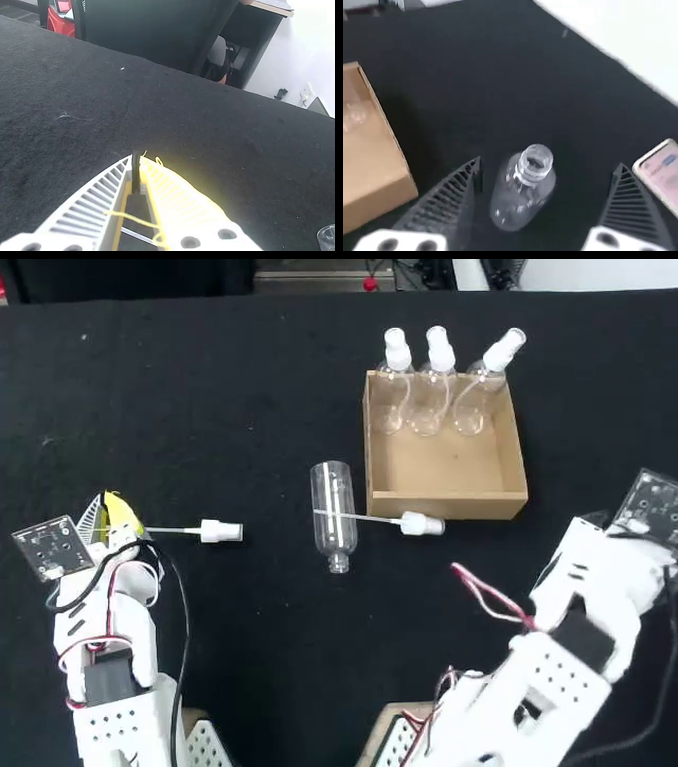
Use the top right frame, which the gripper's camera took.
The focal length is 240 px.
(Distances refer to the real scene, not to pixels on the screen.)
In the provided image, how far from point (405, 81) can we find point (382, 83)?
2.8 centimetres

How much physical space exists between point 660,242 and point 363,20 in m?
0.42

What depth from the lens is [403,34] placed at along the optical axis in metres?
0.34

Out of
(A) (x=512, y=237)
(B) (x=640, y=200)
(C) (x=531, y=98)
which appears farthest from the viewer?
(C) (x=531, y=98)

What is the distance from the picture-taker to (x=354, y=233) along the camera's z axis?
20.7 cm

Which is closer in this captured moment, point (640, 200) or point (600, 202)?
point (640, 200)

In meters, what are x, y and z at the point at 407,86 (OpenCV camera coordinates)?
(-0.124, -0.046, 0.295)

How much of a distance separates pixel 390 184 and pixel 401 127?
0.08 meters

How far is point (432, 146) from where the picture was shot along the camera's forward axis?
0.832 ft

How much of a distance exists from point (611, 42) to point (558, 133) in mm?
246

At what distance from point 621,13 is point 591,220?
335 millimetres

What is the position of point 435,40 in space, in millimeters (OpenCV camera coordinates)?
(-101, -118, 339)

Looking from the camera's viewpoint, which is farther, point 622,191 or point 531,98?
point 531,98

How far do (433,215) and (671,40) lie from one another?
1.334ft

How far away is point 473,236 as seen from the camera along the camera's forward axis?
0.22 metres

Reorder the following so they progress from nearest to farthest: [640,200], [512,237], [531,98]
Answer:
[640,200] → [512,237] → [531,98]

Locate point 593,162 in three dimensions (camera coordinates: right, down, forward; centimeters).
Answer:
(9.4, 4.3, 26.2)

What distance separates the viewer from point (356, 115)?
261 millimetres

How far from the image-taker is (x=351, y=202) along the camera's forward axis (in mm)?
186

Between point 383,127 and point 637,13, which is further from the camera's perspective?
point 637,13

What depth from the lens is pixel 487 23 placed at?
14.67 inches

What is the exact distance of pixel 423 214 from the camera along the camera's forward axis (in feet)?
0.29

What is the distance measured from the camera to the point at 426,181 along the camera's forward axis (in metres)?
0.23
